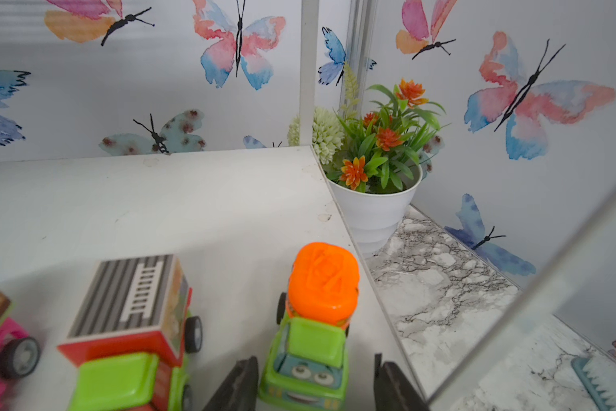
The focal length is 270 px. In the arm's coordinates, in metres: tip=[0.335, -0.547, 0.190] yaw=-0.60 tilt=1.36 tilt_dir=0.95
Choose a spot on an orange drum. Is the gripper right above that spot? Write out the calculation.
Orange drum: at (324, 283)
Spot straight below the gripper: (313, 371)
Offset right in the picture ≈ 0.001 m
Offset up in the picture ≈ 0.015 m
Picture right, in the arm's axes = (cos(yaw), sin(yaw)) = (cos(-0.60), sin(-0.60)) = (0.825, -0.565)
Picture up, in the arm's axes = (-sin(yaw), cos(yaw)) = (0.565, 0.825)
Move = offset right × picture right + offset up × picture up = 0.001 × (0.825, -0.565) + 0.015 × (0.565, 0.825) = (0.009, 0.012) m
Goal = tip + move = (0.335, -0.547) + (0.009, 0.012) = (0.344, -0.535) m
Length of the move = √(0.009² + 0.012²) = 0.015 m
Lined up (within 0.02 m)? 0.015 < 0.02, so yes
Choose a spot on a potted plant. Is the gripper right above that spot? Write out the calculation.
Potted plant: at (376, 198)
Spot straight below the gripper: (313, 371)
Offset right in the picture ≈ 0.066 m
Offset up in the picture ≈ 0.172 m
Picture right, in the arm's axes = (cos(yaw), sin(yaw)) = (cos(-0.60), sin(-0.60)) = (0.825, -0.565)
Picture up, in the arm's axes = (-sin(yaw), cos(yaw)) = (0.565, 0.825)
Move = offset right × picture right + offset up × picture up = 0.066 × (0.825, -0.565) + 0.172 × (0.565, 0.825) = (0.152, 0.105) m
Goal = tip + move = (0.335, -0.547) + (0.152, 0.105) = (0.487, -0.442) m
Length of the move = √(0.152² + 0.105²) = 0.185 m
Lined up (within 0.02 m)? 0.185 ≥ 0.02, so no
